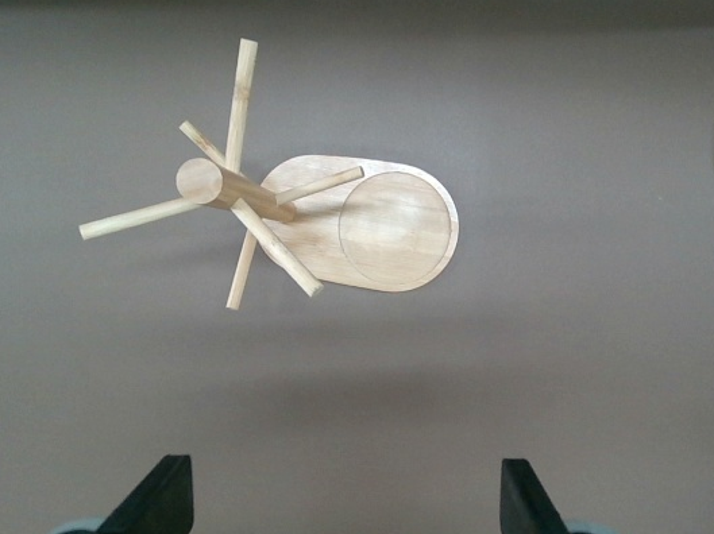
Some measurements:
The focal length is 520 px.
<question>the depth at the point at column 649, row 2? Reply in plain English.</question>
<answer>Approximately 0.545 m.</answer>
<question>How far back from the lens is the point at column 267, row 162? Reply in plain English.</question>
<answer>0.564 m from the camera.</answer>
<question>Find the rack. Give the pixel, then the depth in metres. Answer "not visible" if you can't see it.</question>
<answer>column 392, row 231, 0.561 m</answer>
